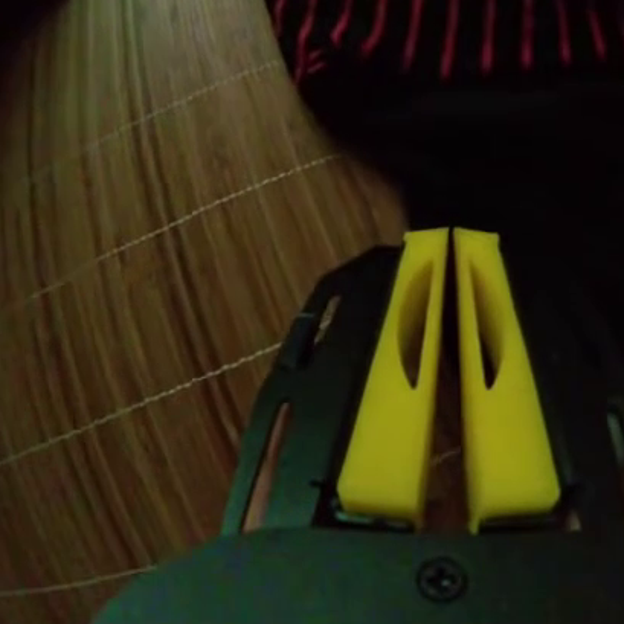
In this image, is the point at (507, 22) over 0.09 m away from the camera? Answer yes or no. yes
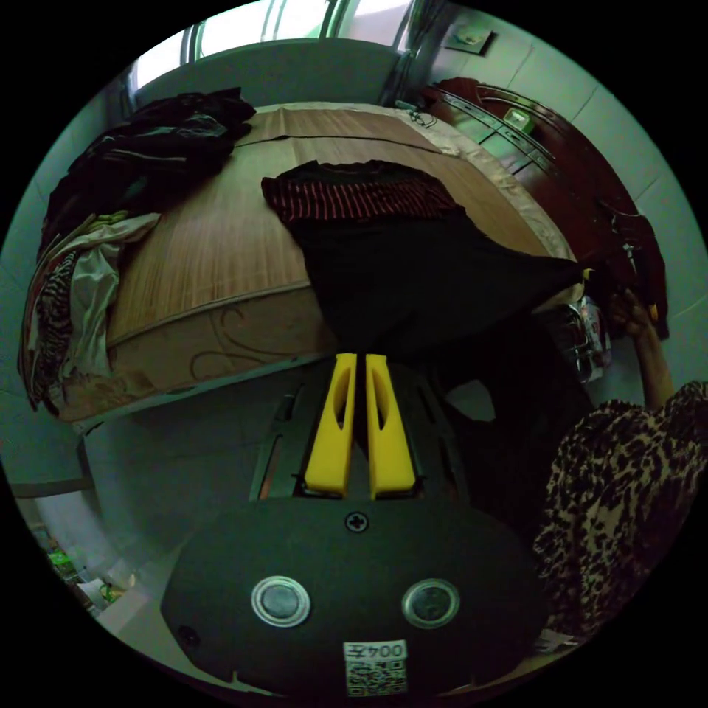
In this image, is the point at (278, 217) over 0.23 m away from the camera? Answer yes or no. yes
